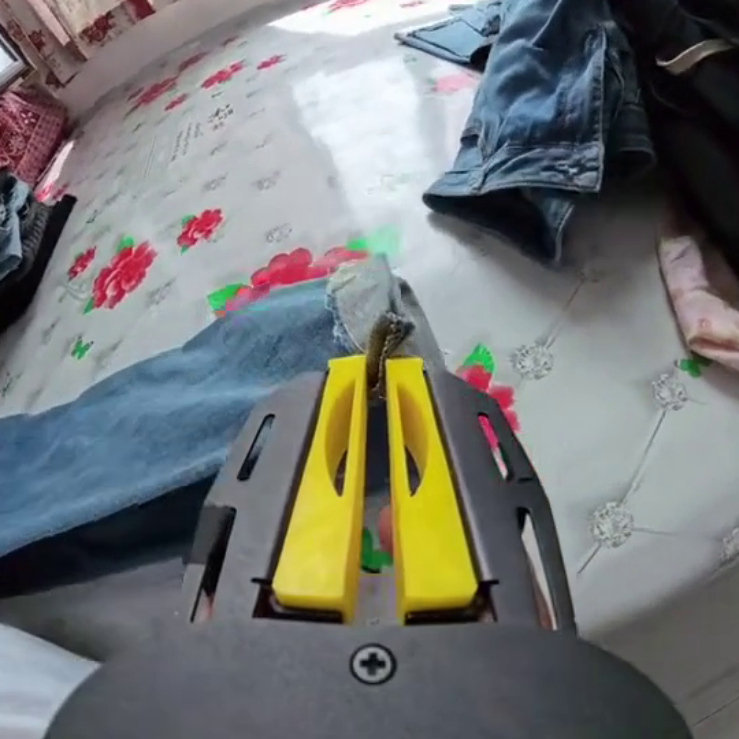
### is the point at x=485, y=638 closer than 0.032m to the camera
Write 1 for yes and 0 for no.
0

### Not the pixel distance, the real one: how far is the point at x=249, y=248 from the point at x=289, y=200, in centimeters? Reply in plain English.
The distance from the point at x=249, y=248 to the point at x=289, y=200 is 9.7cm.

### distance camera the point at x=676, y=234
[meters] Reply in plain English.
In camera coordinates, the point at x=676, y=234 has a depth of 0.326m.

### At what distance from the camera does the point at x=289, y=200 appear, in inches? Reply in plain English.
The point at x=289, y=200 lies at roughly 20.6in from the camera.

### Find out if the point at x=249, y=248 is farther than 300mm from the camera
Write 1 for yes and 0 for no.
1

